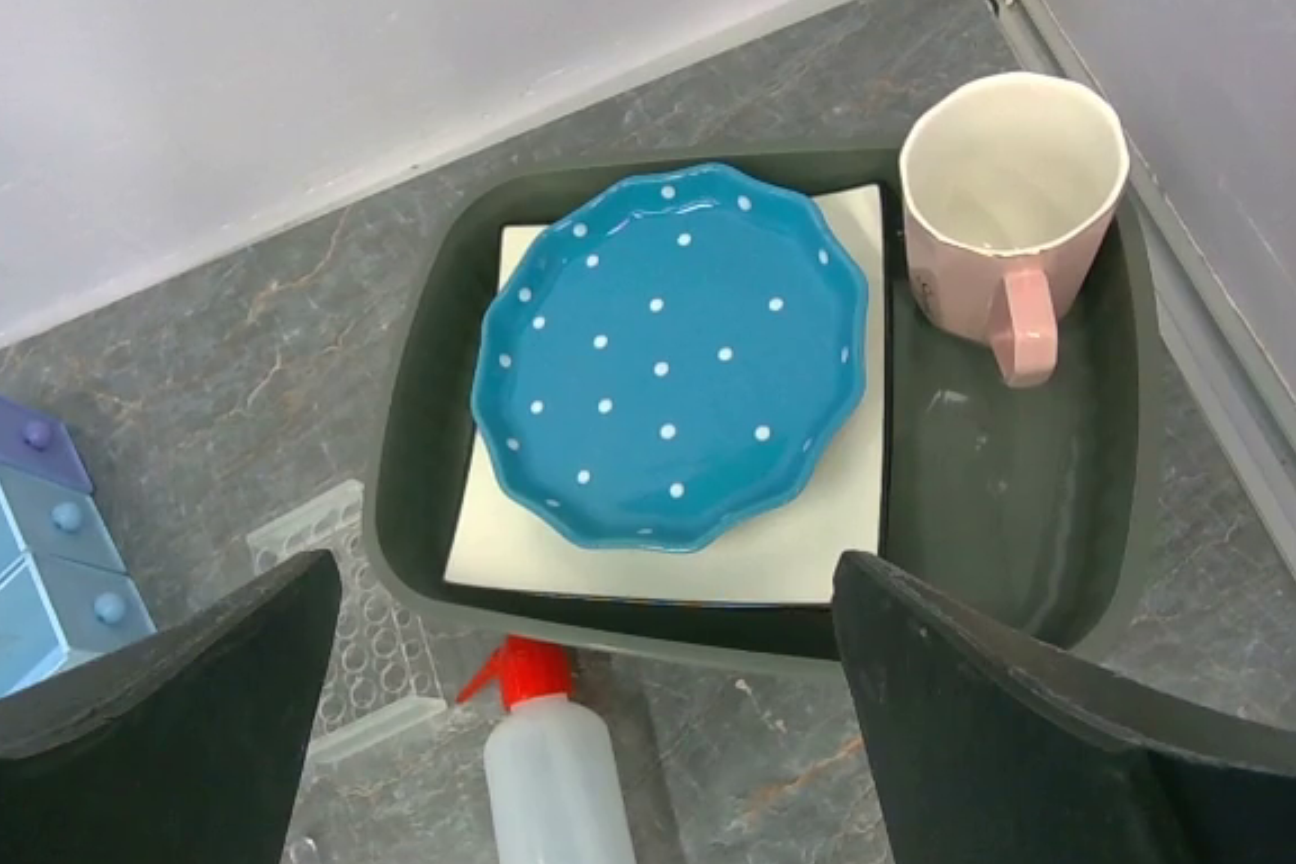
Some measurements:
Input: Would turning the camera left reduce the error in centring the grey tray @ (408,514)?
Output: yes
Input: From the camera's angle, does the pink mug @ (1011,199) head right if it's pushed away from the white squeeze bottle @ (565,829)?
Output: yes
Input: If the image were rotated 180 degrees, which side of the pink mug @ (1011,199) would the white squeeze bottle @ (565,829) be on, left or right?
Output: right
